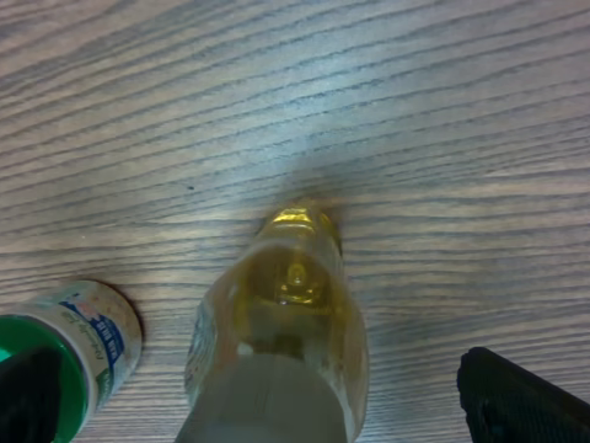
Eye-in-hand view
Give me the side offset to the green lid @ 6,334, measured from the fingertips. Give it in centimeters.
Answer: 10.5 centimeters to the left
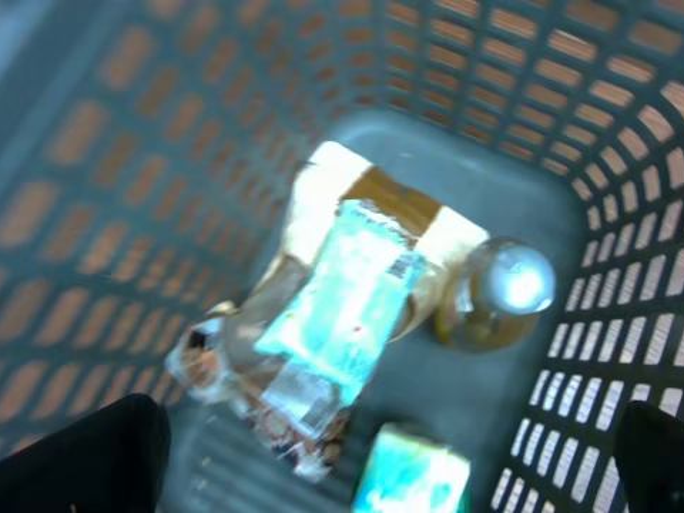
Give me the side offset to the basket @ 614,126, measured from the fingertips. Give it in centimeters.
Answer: 14.4 centimeters to the right
